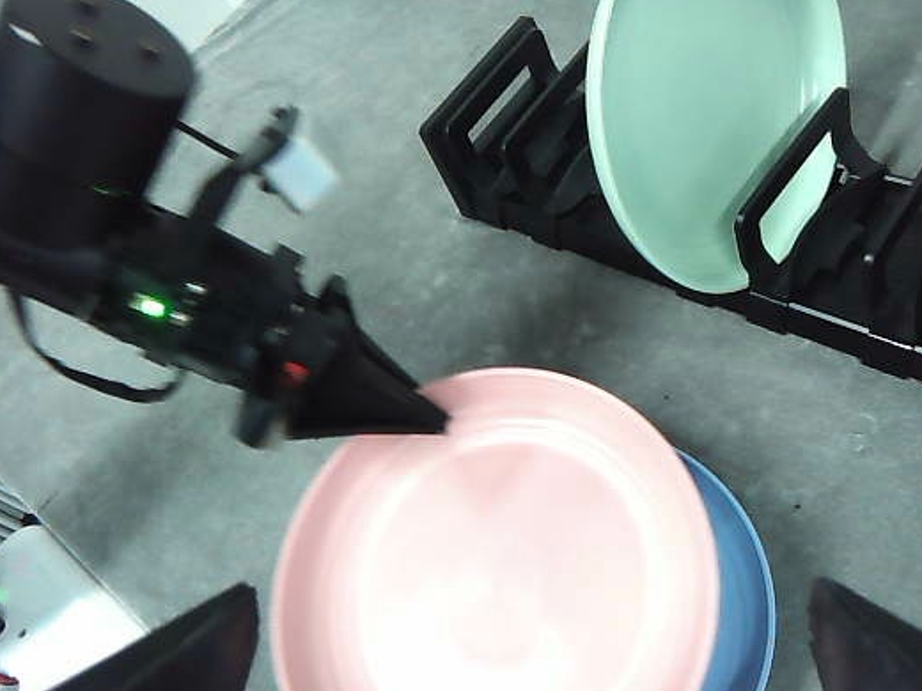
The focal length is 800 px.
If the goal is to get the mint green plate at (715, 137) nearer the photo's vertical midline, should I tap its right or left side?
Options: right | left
right
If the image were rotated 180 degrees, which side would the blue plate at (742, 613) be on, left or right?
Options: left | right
left
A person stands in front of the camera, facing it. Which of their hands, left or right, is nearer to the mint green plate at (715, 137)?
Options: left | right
left
